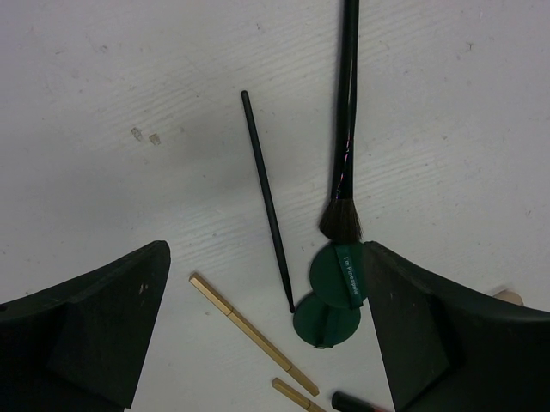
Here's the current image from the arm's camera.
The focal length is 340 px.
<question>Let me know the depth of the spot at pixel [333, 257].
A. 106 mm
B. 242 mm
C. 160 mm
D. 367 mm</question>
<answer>B. 242 mm</answer>
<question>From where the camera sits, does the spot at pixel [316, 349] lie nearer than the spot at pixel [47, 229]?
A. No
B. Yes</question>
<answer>A. No</answer>
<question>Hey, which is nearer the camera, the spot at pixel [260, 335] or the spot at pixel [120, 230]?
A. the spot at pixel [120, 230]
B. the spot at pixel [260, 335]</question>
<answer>A. the spot at pixel [120, 230]</answer>
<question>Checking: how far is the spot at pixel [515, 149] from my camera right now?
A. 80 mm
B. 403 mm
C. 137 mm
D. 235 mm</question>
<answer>D. 235 mm</answer>
